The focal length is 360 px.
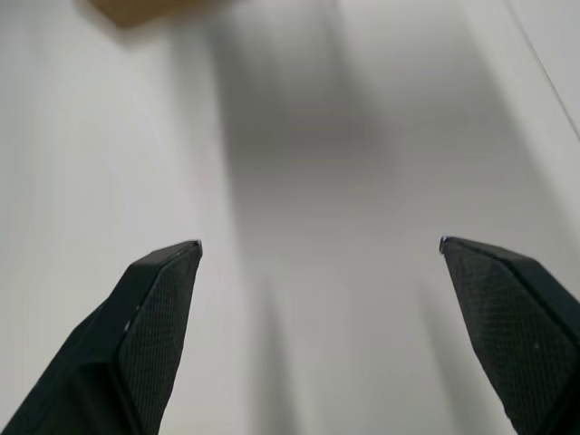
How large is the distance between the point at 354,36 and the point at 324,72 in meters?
0.04

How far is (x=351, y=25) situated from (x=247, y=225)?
0.16 meters

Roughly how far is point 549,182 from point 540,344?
169mm

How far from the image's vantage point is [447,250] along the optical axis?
9.9cm

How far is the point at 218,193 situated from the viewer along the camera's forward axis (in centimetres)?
20.6

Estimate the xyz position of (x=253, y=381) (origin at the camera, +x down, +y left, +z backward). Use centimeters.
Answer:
(7.6, 1.5, -16.6)

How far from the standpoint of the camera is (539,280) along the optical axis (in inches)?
2.69

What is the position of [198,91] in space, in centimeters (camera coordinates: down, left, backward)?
(-8.3, 5.7, -23.6)

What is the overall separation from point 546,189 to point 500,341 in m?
0.16

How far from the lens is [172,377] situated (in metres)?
0.08

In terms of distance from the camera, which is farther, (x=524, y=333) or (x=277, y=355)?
(x=277, y=355)

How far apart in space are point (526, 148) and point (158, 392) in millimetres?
223

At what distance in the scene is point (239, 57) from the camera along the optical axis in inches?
9.54

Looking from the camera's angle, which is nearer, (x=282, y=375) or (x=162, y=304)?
(x=162, y=304)

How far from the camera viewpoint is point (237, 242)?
19.1 centimetres

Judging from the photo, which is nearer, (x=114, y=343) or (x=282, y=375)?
(x=114, y=343)

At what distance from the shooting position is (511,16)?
9.44 inches

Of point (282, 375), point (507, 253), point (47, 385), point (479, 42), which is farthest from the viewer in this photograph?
point (479, 42)

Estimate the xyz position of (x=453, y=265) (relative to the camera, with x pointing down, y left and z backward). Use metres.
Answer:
(0.013, -0.045, -0.096)

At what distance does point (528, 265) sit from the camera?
0.239ft

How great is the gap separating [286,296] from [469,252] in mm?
104

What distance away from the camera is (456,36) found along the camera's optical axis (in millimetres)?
235

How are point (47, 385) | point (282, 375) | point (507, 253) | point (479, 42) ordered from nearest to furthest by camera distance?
1. point (47, 385)
2. point (507, 253)
3. point (282, 375)
4. point (479, 42)
